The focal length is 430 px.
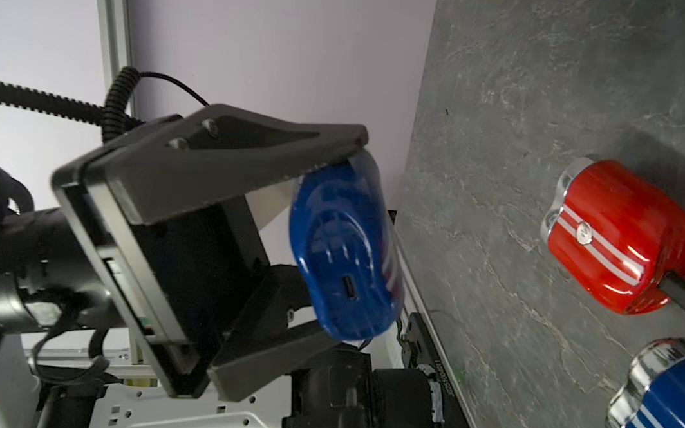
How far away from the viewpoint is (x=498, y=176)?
354mm

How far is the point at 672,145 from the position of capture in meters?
0.201

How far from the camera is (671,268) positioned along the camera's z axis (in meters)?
0.181

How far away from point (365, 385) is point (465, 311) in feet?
0.384

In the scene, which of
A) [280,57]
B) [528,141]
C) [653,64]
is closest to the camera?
[653,64]

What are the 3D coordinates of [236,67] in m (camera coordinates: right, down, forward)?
(-0.137, -0.177, 0.566)

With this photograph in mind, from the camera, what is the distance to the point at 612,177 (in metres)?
0.204

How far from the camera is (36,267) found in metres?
0.177

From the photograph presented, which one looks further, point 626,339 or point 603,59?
point 603,59

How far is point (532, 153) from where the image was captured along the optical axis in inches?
12.22

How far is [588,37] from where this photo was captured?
0.262 meters

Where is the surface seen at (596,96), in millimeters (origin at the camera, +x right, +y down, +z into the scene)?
(147, -63, 251)

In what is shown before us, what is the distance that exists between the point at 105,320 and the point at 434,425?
1.110 feet

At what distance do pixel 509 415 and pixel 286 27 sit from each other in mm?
468

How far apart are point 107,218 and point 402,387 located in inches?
13.90

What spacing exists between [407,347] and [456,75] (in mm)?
285

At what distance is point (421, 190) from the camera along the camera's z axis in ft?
1.760

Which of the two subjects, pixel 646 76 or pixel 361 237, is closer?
pixel 361 237

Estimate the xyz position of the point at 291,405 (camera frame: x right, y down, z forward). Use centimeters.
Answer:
(-4.8, 16.7, 40.2)

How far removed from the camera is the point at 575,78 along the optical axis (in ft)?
0.888

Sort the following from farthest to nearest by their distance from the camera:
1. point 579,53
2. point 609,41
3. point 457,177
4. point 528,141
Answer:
point 457,177 → point 528,141 → point 579,53 → point 609,41

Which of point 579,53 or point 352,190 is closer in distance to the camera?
point 352,190

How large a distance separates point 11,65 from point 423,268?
1.827ft
